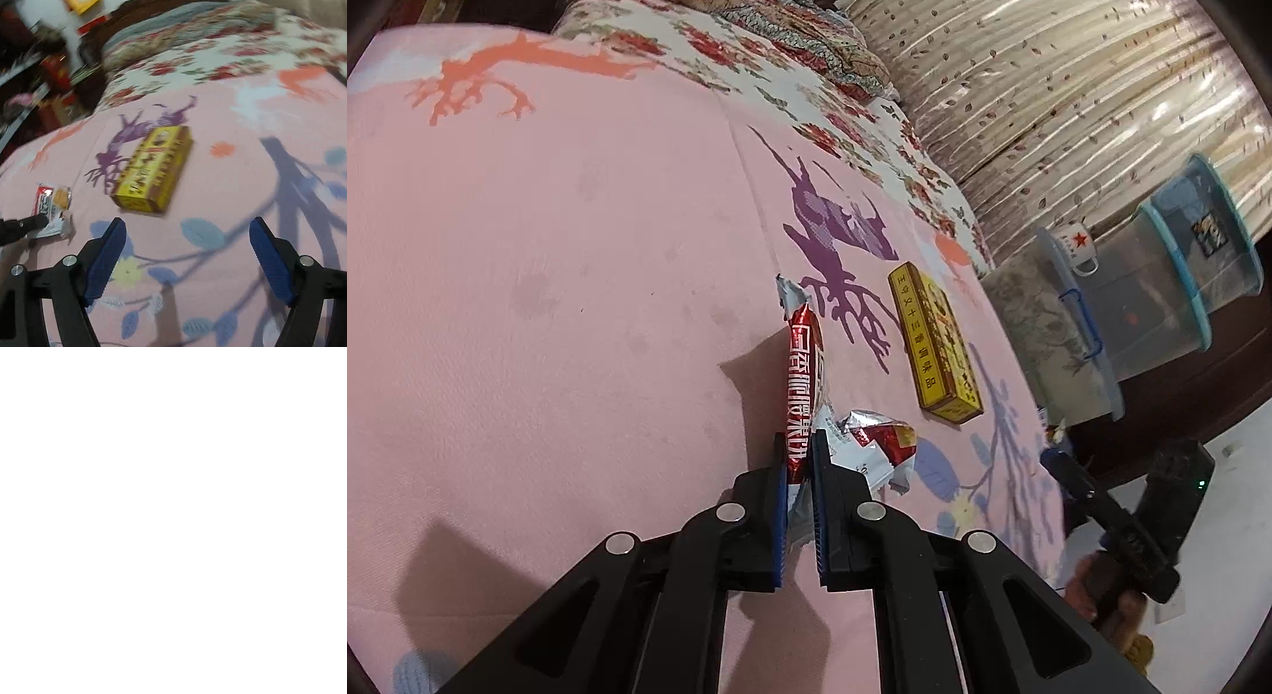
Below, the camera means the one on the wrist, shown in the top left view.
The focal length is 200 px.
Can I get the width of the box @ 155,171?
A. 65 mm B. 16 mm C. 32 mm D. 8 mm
A
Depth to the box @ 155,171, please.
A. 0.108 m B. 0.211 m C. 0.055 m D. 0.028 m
B
